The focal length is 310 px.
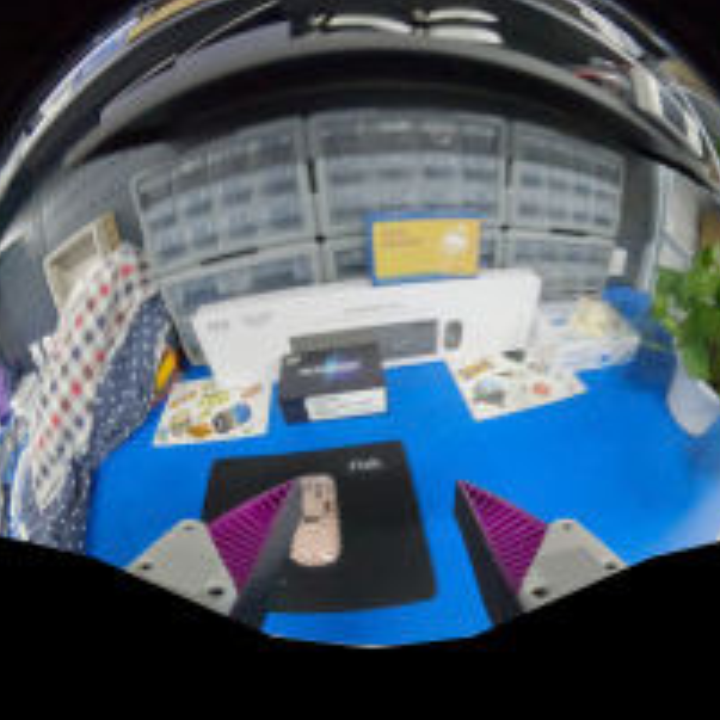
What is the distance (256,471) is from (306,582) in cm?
16.3

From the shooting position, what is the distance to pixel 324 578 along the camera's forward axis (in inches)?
10.12

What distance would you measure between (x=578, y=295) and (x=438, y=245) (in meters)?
0.380

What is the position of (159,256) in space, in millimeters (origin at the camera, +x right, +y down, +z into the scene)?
(-329, -169, 412)

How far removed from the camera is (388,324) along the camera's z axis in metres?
0.453

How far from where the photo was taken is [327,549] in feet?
0.874

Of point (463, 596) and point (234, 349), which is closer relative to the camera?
point (463, 596)

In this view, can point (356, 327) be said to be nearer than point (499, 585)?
No

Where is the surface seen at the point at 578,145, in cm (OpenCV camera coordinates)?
(36.3, -36.8, 32.4)

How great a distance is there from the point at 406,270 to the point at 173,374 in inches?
18.04

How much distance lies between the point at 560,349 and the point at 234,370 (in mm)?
520

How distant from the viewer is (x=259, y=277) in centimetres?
45.9

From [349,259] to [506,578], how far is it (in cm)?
44.5

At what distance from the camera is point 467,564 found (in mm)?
253

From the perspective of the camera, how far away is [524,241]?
44.9 centimetres

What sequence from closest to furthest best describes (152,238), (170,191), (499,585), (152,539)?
(499,585) < (152,539) < (170,191) < (152,238)

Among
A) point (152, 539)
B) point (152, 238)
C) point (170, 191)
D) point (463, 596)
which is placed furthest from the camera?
point (152, 238)

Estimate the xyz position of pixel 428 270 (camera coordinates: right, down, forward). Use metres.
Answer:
(0.091, -0.122, 0.406)

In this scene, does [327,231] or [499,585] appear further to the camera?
[327,231]

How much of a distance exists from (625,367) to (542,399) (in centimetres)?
23.5

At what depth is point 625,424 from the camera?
34.0 centimetres

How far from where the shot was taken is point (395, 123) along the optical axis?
1.075ft

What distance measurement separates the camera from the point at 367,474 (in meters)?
0.354
